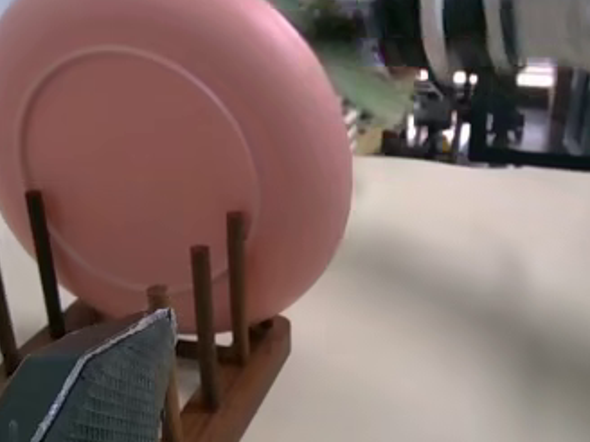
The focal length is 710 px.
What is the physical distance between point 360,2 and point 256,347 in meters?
0.240

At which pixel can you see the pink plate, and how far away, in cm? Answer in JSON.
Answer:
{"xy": [160, 142], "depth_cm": 32.6}

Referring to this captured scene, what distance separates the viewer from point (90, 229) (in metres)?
0.356

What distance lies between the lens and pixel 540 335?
1.296ft

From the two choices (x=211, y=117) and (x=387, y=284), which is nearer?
(x=211, y=117)

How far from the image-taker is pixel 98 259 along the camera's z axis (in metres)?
0.363

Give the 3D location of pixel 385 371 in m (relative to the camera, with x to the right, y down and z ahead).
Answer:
(0.049, 0.080, 0.369)

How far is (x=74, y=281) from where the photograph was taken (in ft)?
1.225

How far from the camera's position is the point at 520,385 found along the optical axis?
0.352 m

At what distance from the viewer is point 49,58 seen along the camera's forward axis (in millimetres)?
326

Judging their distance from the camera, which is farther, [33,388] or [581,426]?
[581,426]

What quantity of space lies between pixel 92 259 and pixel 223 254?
0.237ft

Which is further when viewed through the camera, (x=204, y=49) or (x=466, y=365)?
(x=466, y=365)

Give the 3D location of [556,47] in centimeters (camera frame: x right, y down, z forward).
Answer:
(15.1, -10.0, 40.5)

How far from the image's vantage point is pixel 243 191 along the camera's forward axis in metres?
0.323

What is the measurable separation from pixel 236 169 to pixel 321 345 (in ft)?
0.411

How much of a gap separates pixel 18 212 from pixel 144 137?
8.6 centimetres

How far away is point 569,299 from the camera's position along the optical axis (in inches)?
17.10
